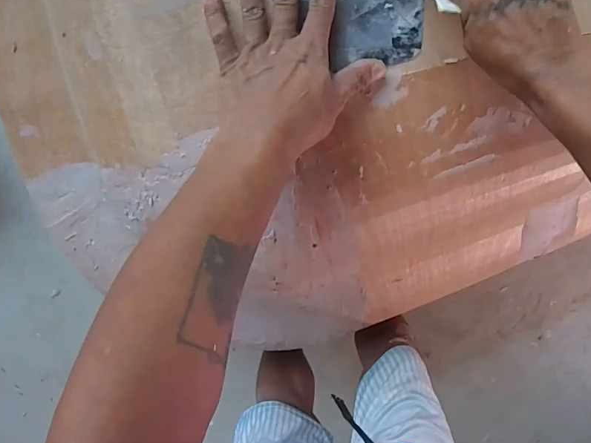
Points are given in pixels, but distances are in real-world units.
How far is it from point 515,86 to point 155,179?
302 millimetres

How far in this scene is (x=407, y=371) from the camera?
2.075ft

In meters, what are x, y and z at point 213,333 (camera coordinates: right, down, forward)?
(-0.043, 0.057, 0.229)

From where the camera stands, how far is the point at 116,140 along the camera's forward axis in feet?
1.276

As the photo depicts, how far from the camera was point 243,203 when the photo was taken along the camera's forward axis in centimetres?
27.0

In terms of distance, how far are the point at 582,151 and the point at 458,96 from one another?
16.7 cm

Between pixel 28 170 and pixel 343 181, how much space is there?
0.445 metres

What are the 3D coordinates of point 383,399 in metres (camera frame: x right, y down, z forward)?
(0.118, 0.252, 0.601)

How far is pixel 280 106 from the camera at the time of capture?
12.09 inches

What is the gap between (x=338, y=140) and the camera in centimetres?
39.4

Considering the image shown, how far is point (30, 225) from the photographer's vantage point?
3.150 feet

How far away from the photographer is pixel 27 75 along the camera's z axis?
49.1cm

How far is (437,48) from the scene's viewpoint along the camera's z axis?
374 millimetres

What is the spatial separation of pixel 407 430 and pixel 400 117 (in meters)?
0.406

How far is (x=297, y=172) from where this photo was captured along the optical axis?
0.397 meters

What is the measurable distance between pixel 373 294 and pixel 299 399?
253 millimetres

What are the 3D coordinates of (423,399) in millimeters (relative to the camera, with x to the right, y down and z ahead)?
(175, 254, 593)
